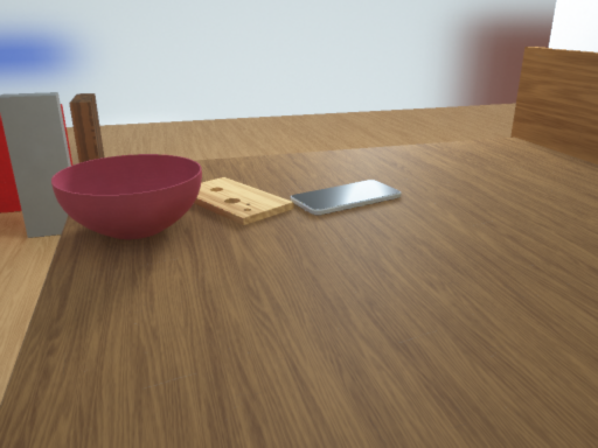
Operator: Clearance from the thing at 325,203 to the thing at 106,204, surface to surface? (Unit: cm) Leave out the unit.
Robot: 13.7
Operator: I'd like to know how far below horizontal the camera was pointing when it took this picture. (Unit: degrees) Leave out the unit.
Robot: 22
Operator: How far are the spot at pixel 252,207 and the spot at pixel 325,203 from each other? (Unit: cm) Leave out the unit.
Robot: 9.8
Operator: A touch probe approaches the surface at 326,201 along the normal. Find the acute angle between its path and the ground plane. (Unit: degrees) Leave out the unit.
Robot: 90
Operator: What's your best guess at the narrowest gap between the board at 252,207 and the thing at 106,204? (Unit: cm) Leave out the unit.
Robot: 3.7
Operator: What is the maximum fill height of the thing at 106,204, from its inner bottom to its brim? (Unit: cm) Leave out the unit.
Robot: 6.8
